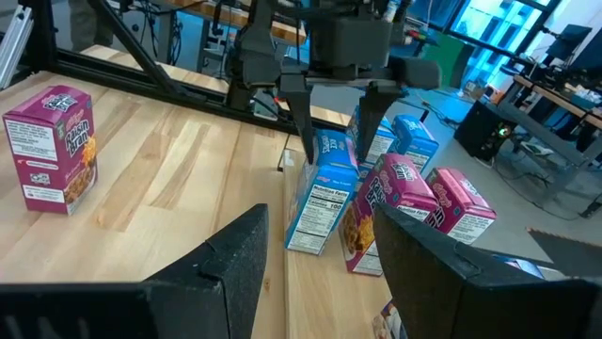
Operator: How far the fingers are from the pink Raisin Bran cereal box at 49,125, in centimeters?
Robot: 30.0 cm
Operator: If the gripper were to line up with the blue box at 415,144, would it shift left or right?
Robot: right
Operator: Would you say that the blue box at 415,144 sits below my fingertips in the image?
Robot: no
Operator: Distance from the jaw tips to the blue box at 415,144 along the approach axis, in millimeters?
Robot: 298 mm
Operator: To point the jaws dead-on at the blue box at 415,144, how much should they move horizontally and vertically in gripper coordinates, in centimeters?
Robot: 14.5 cm right, then 6.0 cm down
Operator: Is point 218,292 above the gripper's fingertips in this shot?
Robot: no
